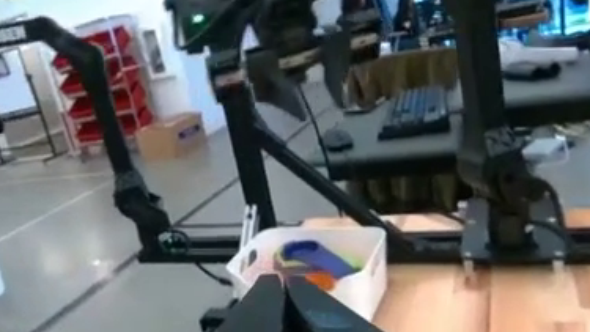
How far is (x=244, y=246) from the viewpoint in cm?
78.4

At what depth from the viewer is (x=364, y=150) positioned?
1172 mm

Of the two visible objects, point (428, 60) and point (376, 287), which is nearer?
point (376, 287)

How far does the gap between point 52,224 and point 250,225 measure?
3880 mm

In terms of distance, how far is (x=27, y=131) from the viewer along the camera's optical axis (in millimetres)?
5942

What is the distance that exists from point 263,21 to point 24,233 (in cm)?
422.5

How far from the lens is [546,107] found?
0.996 meters

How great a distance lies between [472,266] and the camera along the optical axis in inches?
28.21

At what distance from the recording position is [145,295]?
2633 millimetres

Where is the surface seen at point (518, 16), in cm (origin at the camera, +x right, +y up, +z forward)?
(147.0, 98.4, 366.1)

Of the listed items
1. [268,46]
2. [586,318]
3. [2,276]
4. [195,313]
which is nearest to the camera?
[268,46]

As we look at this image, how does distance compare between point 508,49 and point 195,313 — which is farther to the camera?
point 195,313

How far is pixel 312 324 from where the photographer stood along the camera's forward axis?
8.1 cm

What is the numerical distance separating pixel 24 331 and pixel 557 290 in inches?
102.75

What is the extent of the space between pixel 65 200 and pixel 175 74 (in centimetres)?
186.3

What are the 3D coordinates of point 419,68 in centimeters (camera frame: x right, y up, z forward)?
(40.8, 32.2, 179.6)

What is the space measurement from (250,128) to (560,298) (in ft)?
1.521

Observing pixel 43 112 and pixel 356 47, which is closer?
pixel 356 47

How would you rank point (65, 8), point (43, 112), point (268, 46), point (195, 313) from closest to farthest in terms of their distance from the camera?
1. point (268, 46)
2. point (195, 313)
3. point (65, 8)
4. point (43, 112)

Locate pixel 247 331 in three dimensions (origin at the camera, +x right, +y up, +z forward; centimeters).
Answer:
(-0.7, -2.5, 7.5)

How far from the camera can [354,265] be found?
0.713 meters

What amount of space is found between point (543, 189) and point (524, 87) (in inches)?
17.95

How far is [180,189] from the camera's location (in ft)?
13.894
